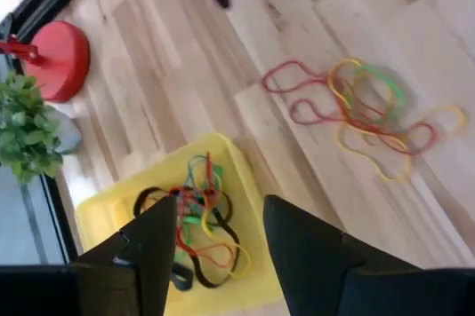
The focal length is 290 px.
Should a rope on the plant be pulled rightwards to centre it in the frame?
yes

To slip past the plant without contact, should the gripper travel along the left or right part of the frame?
right

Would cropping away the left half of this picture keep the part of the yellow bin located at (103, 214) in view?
no

